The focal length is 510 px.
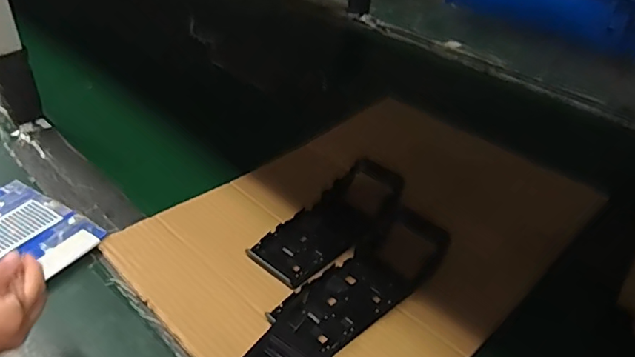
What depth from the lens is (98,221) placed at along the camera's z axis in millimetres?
635

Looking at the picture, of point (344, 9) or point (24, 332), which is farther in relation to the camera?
point (344, 9)

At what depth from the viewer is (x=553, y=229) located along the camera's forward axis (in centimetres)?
59.4

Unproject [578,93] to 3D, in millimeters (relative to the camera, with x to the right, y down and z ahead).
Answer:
(546, -177, 1094)

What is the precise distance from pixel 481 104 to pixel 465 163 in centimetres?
49.4

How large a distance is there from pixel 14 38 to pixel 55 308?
0.45 metres

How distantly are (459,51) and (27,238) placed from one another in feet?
3.30

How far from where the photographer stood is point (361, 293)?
0.56 m

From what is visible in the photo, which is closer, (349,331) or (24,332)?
(24,332)

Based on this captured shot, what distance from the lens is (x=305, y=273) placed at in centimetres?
56.9

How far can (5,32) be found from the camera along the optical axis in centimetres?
73.2

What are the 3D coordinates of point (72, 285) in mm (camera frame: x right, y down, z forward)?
(-271, 119, 546)

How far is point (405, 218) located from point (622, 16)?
1426 millimetres

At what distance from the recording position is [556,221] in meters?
0.60

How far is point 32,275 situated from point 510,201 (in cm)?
53.5

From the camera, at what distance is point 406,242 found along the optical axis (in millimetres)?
612

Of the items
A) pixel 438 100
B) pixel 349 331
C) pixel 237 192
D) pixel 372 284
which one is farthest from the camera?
pixel 438 100

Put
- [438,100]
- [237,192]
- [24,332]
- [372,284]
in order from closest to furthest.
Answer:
[24,332]
[372,284]
[237,192]
[438,100]

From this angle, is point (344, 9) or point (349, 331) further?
point (344, 9)

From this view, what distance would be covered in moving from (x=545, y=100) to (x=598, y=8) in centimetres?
81.7

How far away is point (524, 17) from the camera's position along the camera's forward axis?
1.86 m

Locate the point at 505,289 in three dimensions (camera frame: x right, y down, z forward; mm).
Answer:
(208, 123, 571)

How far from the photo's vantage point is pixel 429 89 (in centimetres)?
121.0
